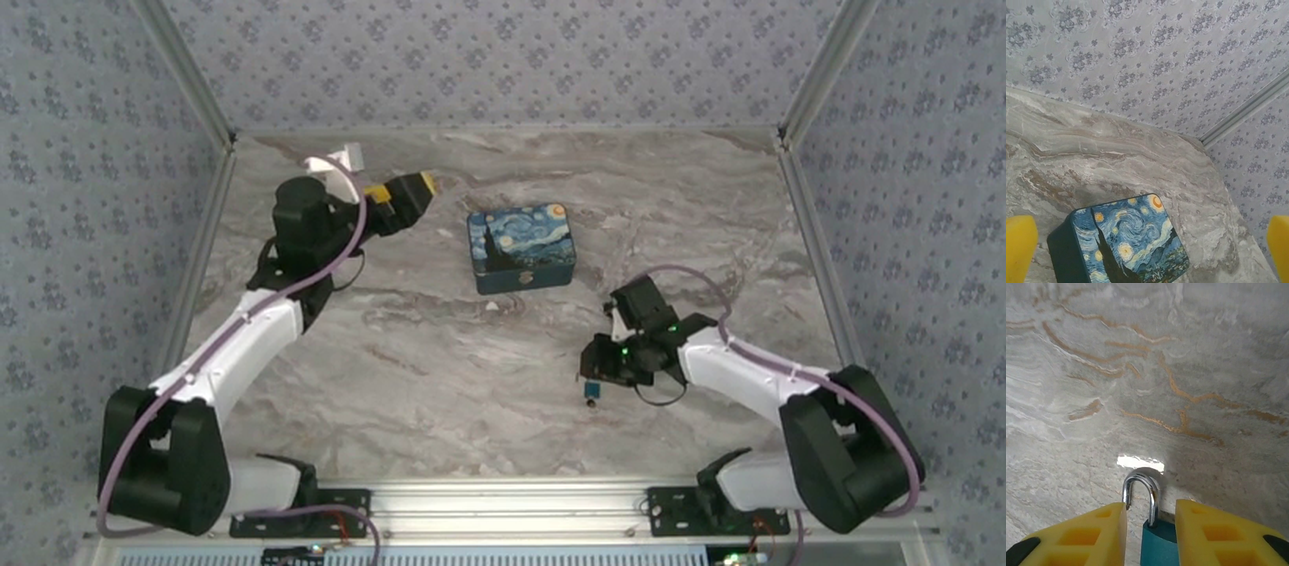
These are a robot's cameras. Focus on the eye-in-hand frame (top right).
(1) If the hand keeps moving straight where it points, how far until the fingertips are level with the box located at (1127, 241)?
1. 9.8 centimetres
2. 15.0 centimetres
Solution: 2
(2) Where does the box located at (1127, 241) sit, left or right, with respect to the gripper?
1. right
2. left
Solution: 2
